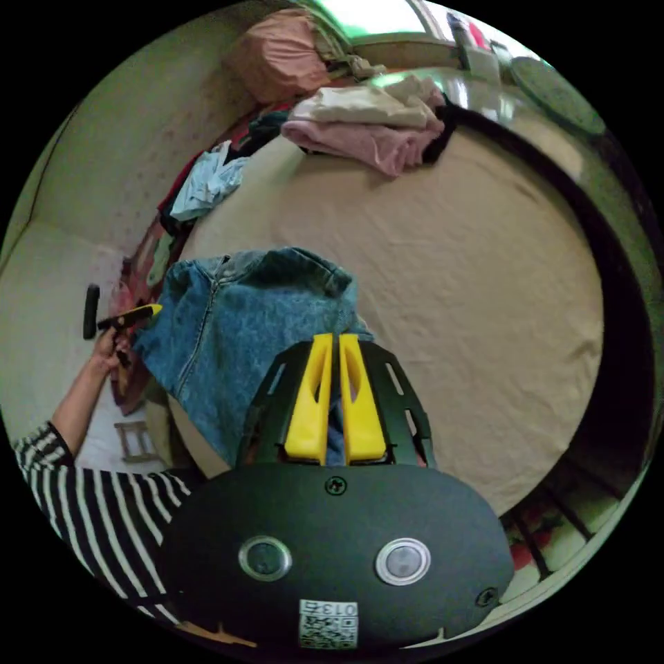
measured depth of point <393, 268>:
24.1 cm.
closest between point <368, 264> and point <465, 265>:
Point <465, 265>.
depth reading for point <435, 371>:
20.6 cm.
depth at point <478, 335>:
19.0 cm.
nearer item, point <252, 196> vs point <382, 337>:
Point <382, 337>.
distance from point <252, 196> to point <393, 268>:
42.8 cm.
